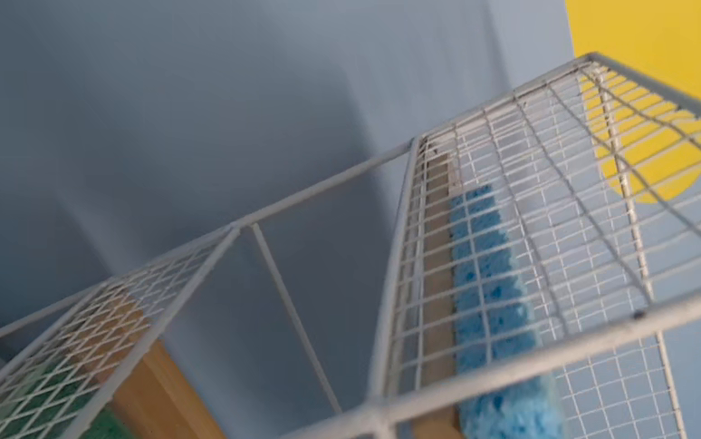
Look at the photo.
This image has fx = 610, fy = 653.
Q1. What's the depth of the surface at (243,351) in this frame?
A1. 0.445 m

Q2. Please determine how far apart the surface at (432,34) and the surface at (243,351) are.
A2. 0.249 m

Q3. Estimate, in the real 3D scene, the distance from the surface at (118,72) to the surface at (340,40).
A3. 0.114 m

